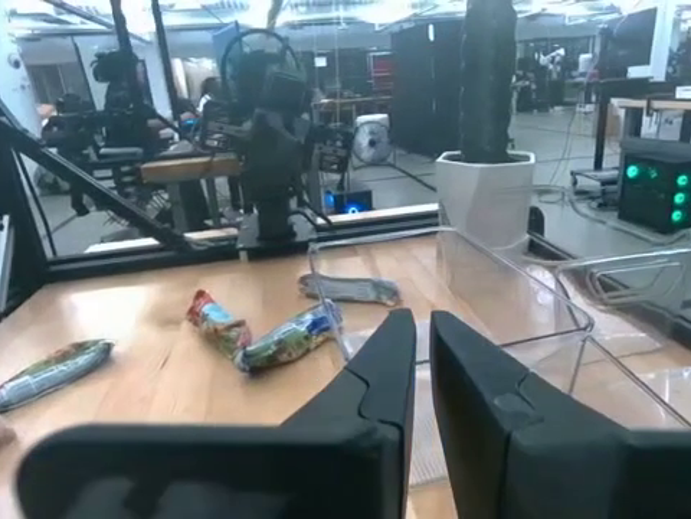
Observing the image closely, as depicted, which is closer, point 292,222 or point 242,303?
point 242,303

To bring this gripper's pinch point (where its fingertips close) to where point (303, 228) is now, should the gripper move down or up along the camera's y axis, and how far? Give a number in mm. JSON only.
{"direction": "up", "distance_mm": 72}

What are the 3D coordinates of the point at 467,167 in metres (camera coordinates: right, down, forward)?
(0.163, -0.122, 0.611)

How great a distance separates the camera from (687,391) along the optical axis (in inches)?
14.16

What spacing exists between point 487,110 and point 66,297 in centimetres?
65.2

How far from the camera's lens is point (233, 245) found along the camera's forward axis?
0.78m

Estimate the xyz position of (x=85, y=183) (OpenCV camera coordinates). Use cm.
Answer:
(-38.8, -11.3, 71.8)

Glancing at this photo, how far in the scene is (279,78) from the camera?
2.063 ft

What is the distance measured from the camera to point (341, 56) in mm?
5022

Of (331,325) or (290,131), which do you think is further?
(290,131)

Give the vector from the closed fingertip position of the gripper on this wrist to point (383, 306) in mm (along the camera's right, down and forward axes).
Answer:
(29, 39, 458)

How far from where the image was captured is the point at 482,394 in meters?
0.07

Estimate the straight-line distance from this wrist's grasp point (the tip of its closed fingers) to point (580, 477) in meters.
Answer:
0.07

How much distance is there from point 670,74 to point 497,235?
15.215ft

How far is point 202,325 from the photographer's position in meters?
0.53

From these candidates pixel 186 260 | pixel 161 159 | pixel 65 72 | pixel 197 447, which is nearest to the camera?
pixel 197 447

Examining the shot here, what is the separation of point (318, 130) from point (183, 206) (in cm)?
175.4

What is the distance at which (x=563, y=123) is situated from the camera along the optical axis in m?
5.26

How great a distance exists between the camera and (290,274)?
697 millimetres

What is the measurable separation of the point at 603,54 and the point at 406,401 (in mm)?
5748

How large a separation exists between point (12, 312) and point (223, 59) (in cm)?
45.9

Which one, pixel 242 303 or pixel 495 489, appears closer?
pixel 495 489

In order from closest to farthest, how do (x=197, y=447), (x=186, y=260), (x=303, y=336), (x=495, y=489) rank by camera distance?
1. (x=197, y=447)
2. (x=495, y=489)
3. (x=303, y=336)
4. (x=186, y=260)

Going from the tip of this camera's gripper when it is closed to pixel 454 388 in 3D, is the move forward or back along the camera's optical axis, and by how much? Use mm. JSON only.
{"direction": "back", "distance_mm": 24}

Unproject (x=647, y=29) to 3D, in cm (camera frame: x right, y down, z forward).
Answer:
(288.3, -219.6, 419.3)

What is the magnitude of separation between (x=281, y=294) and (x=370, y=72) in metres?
4.98

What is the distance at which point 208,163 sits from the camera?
2.06 metres
